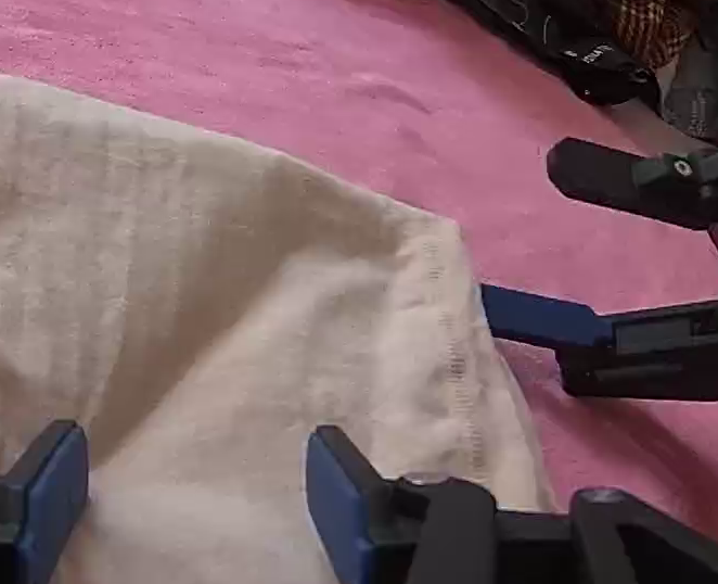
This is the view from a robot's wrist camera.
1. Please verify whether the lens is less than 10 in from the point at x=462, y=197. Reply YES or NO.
NO
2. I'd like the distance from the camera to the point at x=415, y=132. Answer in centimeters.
around 42.0 cm
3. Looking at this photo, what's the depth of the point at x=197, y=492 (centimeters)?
around 16.7 cm
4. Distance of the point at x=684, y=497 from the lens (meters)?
around 0.304 m
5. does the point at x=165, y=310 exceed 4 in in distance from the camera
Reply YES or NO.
YES
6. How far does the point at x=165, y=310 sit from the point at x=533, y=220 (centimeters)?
around 27.2 cm
